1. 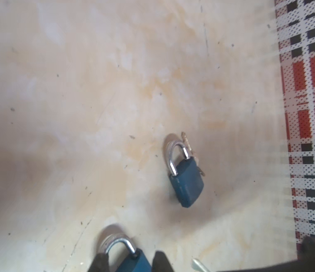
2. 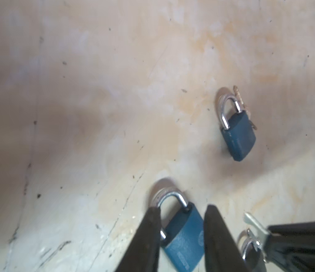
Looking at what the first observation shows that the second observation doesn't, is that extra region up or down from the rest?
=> Up.
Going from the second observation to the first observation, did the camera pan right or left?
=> Right.
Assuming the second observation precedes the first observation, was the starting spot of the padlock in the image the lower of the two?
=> No.
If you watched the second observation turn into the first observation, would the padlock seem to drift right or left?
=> Left.
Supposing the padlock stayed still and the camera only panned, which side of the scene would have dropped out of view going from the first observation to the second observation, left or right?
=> Right.
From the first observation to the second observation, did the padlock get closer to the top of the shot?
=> Yes.
